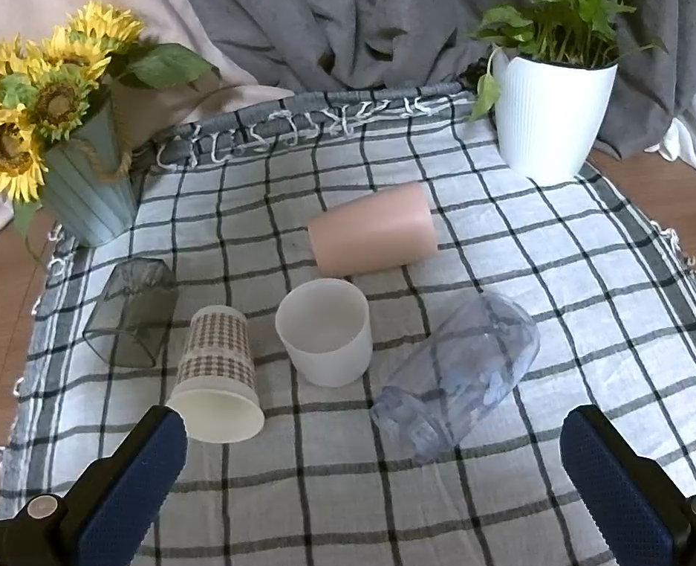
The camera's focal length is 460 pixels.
Q: So how much further back is the white plant pot @ (x=553, y=115) than the plaid paper cup @ (x=218, y=373), then?
A: 11.2 centimetres
Q: I need to know: is the smoky grey cup @ (x=133, y=311) over 30 centimetres from the camera? Reply YES or NO.
A: YES
Q: Estimate the distance that separates the white cup @ (x=324, y=331) and the smoky grey cup @ (x=133, y=311).
A: 23.4 centimetres
Q: The white cup @ (x=324, y=331) or the pink cup @ (x=372, y=228): which one is farther away from the camera?
A: the pink cup
Q: What's the distance to the checked cloth @ (x=365, y=547) from the camera position?
A: 28.0 centimetres
Q: Looking at this photo, is the spot at (x=591, y=12) farther from the camera than the spot at (x=351, y=30)? Reply YES or NO.
A: NO
Q: Depth estimate for the spot at (x=133, y=109), please.
A: 53.6 centimetres
Q: depth of the spot at (x=544, y=299)
A: 39.5 centimetres
